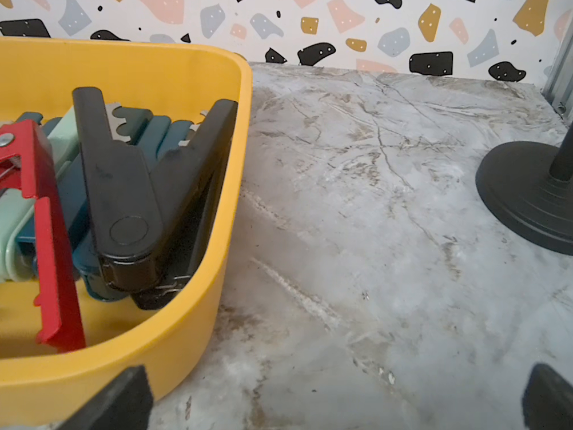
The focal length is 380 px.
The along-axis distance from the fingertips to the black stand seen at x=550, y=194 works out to 19cm.
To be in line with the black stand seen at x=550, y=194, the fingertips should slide 16cm right.
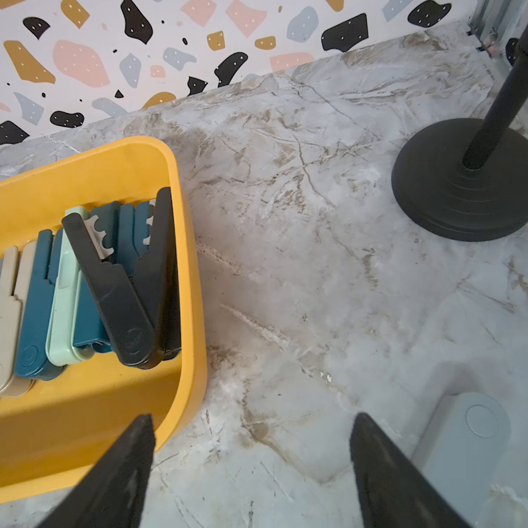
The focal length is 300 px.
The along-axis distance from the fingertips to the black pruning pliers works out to 12cm.
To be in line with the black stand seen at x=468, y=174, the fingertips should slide 18cm right.
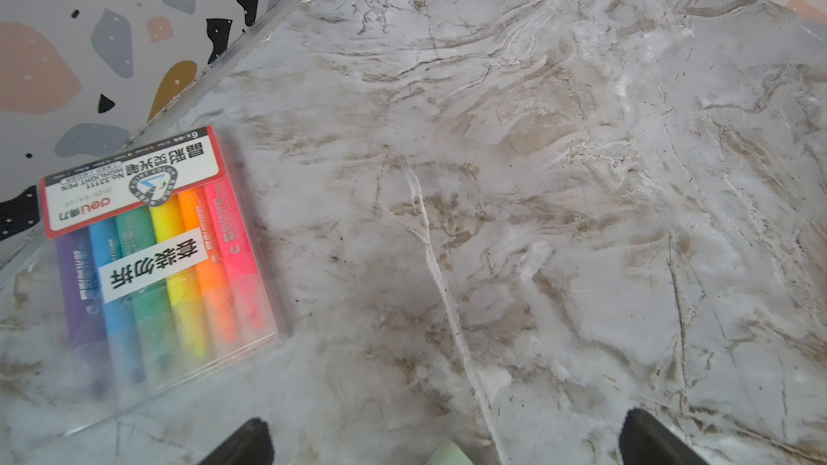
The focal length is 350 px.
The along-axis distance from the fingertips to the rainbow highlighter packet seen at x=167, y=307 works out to 8cm.
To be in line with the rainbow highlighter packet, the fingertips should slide 14cm left.
